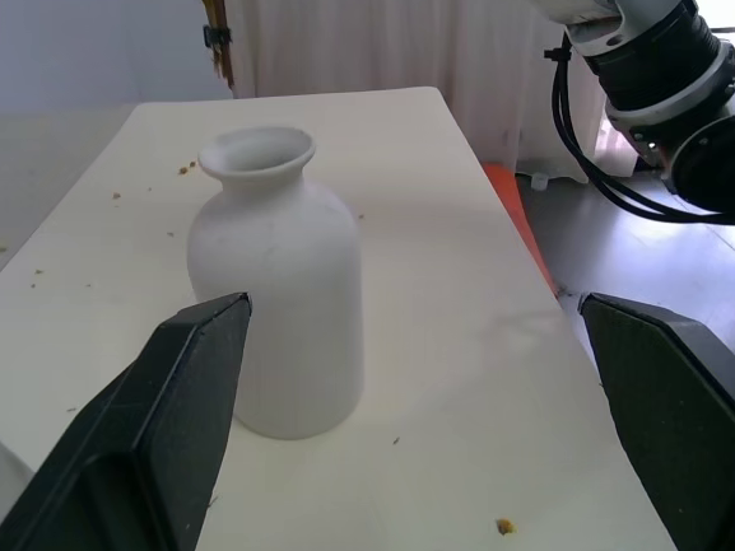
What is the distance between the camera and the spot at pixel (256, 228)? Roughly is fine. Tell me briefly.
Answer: Roughly 19 centimeters.
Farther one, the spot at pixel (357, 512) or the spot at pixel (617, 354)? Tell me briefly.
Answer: The spot at pixel (357, 512), I'd say.
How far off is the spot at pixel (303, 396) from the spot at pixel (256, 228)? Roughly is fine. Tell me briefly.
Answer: Close to 9 centimeters.
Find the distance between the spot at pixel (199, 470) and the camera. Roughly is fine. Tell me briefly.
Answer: 7 centimeters.
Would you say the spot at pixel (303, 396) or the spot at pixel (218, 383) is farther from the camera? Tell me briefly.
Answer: The spot at pixel (303, 396) is farther.
